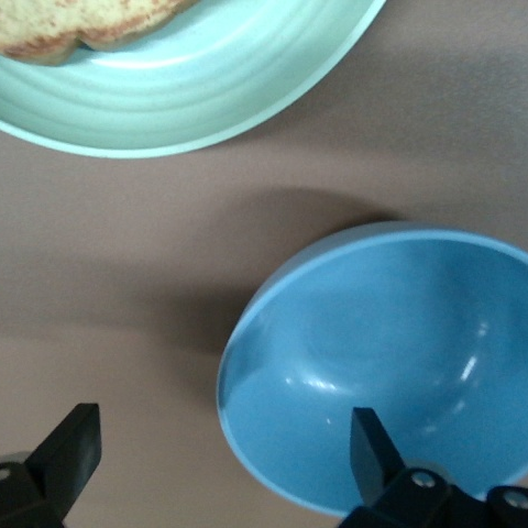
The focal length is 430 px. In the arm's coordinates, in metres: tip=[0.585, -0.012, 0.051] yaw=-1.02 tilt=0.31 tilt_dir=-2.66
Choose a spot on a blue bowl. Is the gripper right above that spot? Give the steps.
Blue bowl: at (446, 330)
Going straight down, the gripper lands at: (226, 428)
Offset right in the image ≈ 0.099 m
Offset up in the image ≈ 0.016 m
Image right, in the arm's axes = (cos(yaw), sin(yaw)) = (cos(-1.02), sin(-1.02)) = (0.523, -0.852)
Image up, in the arm's axes = (-sin(yaw), cos(yaw)) = (0.852, 0.523)
Move = offset right × image right + offset up × image up = 0.099 × (0.523, -0.852) + 0.016 × (0.852, 0.523) = (0.065, -0.076) m
New position = tip + move = (0.585, -0.012) + (0.065, -0.076) = (0.650, -0.088) m
Distance to move = √(0.065² + (-0.076)²) = 0.100 m
Lined up (within 0.02 m)? 0.100 ≥ 0.02, so no
